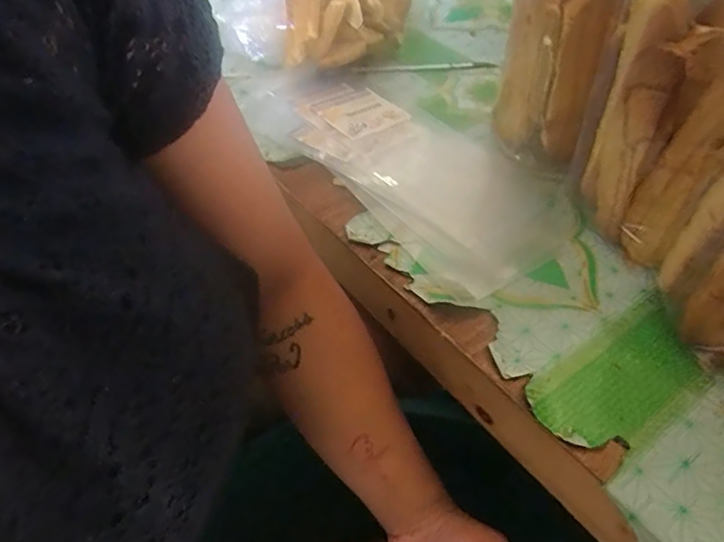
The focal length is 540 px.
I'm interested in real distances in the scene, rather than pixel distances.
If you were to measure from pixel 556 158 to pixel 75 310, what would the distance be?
383 millimetres

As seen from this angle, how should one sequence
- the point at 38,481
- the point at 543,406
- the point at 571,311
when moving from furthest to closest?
the point at 571,311, the point at 543,406, the point at 38,481

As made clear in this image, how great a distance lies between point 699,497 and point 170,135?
30.8 cm

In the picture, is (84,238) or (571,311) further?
(571,311)

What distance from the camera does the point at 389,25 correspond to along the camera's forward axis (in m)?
0.571

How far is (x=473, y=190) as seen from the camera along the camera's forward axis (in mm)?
448

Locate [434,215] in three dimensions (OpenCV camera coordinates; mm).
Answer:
(57, -44, 423)

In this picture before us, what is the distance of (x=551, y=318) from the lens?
0.353 metres

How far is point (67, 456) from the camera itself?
0.537 ft

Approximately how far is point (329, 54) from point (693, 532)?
50.2 centimetres

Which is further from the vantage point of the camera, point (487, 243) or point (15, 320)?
point (487, 243)

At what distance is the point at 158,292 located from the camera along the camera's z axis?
19.2cm

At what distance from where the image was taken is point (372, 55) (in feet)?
1.955

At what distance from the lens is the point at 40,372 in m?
0.161

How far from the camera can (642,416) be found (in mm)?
304

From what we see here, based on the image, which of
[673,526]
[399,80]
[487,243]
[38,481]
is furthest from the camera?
[399,80]

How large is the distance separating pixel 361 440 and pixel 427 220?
0.565 feet

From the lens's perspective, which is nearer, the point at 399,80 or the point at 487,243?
the point at 487,243

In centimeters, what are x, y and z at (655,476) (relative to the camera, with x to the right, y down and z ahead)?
(15.4, 10.7, 28.0)

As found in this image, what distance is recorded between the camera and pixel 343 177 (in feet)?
1.482

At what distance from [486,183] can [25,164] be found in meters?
0.360

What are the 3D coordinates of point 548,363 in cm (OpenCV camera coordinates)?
(11.5, 5.7, 33.1)

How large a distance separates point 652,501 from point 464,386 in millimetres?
127
